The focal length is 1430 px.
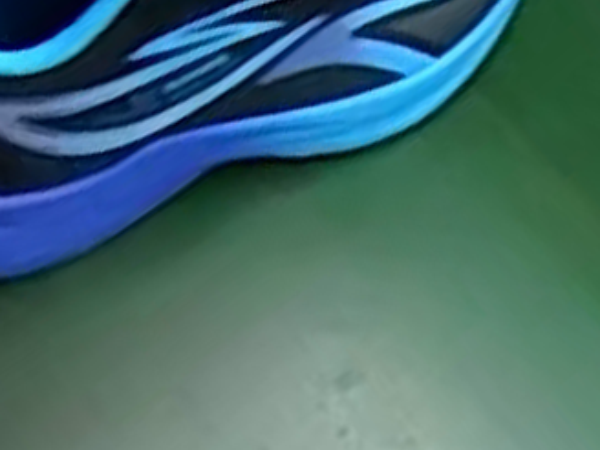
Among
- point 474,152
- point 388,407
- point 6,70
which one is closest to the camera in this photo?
point 6,70

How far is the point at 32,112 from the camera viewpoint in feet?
1.340

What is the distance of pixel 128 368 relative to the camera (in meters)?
0.450

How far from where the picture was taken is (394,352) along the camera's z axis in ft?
1.493

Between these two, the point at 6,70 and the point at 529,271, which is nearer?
the point at 6,70

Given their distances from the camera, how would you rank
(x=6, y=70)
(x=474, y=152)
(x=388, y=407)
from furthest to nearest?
(x=474, y=152), (x=388, y=407), (x=6, y=70)

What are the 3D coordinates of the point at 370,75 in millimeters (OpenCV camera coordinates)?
(23, -50, 483)

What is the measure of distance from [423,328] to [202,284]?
71 millimetres

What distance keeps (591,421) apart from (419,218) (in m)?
0.082

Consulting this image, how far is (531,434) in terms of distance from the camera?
1.473 ft

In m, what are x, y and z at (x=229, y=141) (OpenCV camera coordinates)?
(-0.023, -0.027, 0.467)

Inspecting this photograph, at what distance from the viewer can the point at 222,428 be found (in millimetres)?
440

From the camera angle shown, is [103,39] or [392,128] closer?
[103,39]

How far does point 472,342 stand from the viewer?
0.459 m

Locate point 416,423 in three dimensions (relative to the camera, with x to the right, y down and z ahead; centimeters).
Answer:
(3.4, 5.9, 44.5)

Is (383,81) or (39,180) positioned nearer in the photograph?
(39,180)

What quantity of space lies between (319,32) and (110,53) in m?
0.082

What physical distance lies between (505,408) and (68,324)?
137 millimetres

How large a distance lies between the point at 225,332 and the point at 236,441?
3.7 cm

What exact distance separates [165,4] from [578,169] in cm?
16.2

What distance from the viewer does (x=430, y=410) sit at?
17.62 inches

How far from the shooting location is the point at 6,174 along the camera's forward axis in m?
0.427

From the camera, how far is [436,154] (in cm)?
49.3
